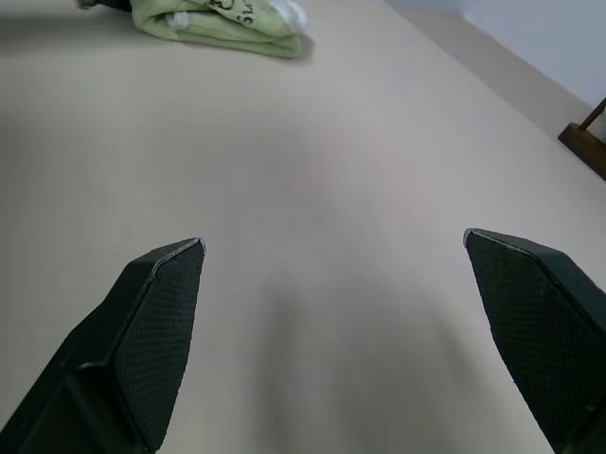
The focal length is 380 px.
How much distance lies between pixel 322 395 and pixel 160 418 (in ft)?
0.32

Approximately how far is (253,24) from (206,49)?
51 mm

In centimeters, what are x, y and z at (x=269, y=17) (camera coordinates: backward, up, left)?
(-35.5, 20.1, 2.7)

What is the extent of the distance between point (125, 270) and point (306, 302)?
120mm

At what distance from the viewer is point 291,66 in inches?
14.84

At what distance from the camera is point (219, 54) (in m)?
0.36

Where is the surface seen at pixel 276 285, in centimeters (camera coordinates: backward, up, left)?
(-18.6, -2.9, 1.0)

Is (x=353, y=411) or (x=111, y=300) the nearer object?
(x=111, y=300)

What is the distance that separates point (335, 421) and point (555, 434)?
0.10 m

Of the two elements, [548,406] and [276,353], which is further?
[276,353]

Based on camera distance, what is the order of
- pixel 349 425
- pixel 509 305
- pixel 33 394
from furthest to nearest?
pixel 349 425 → pixel 509 305 → pixel 33 394

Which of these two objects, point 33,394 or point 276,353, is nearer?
point 33,394

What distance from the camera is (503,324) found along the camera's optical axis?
0.274ft

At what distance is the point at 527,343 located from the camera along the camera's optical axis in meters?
0.07

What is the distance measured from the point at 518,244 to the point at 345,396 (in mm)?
105

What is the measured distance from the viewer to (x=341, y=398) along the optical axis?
156 millimetres

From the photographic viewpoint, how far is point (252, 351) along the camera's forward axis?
161mm

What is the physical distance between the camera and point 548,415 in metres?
0.07

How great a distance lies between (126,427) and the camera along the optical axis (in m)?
0.06

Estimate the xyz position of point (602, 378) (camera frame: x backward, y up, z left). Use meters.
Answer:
(-0.058, -0.024, -0.048)

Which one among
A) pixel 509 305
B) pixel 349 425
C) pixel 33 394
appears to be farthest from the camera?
pixel 349 425

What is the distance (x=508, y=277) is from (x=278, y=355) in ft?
0.36

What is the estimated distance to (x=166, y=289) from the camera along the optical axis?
0.08m
